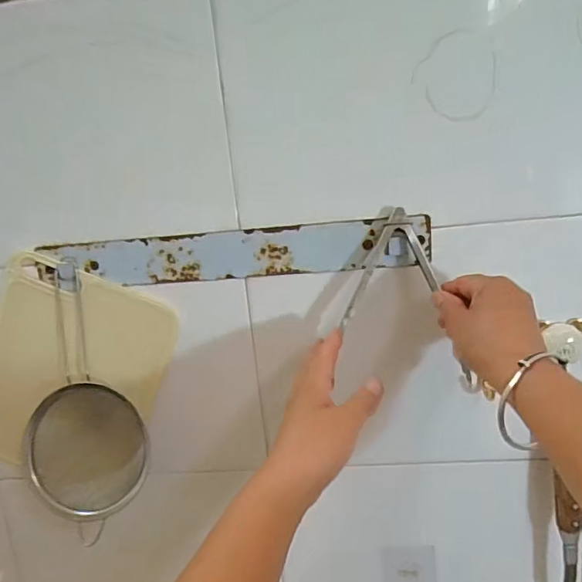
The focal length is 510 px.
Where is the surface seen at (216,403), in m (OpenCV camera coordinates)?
(-0.079, 0.120, 0.543)

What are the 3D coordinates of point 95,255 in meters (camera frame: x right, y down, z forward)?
(-0.202, -0.037, 0.526)

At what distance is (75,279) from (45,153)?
6.77 inches

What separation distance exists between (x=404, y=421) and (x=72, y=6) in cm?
55.6

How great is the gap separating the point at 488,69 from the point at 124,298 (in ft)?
1.35

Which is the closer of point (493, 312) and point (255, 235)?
point (493, 312)

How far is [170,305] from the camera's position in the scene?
528mm

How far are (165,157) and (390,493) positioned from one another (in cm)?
47.7

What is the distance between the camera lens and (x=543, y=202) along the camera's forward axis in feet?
1.59

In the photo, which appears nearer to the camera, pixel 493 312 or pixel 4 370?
pixel 493 312

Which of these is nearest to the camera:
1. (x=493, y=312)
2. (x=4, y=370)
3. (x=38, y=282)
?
(x=493, y=312)

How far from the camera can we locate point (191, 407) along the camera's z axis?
54.4 cm

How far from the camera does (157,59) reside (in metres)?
0.58

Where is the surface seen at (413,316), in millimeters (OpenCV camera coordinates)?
(124, 25, 515)

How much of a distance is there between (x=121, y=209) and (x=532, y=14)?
0.48m

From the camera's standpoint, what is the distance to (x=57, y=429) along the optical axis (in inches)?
20.98

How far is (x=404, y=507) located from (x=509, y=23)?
496mm

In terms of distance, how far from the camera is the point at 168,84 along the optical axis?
591 mm

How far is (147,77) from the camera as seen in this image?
0.59 m

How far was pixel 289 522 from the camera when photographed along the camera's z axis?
32.0 centimetres

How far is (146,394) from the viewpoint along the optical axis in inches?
21.45

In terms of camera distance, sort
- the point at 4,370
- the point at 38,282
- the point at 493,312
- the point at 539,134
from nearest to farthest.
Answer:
the point at 493,312 < the point at 539,134 < the point at 38,282 < the point at 4,370

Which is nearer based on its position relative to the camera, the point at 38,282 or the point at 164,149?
the point at 38,282
